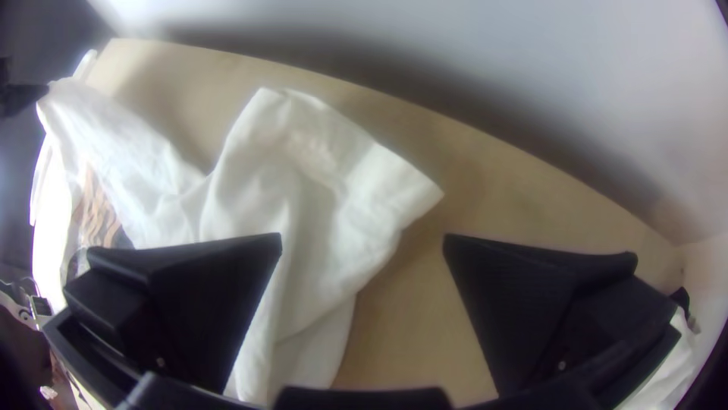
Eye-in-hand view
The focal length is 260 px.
- Is the distance from the camera to the sleeve located at (318, 166) smaller than the distance from the camera to the spot at pixel (256, 42)?
- yes
- Does the spot at pixel (560, 149) fall at a range of less than 25 in from the camera?
- yes
- Along the viewing direction, how far away is the spot at pixel (268, 175)? Reply in plain English.
- Its depth is about 5.9 in.
- How far into the scene is the spot at pixel (191, 42), counting from the camera? Reply in plain English.
- Looks like 18.6 in.
- Depth estimate for the spot at pixel (587, 191), please. Reply in plain English.
- It's about 6.1 in away.
- How far off is the spot at pixel (444, 59) from whoever took this picture? Reply in plain English.
- 10.3 in.
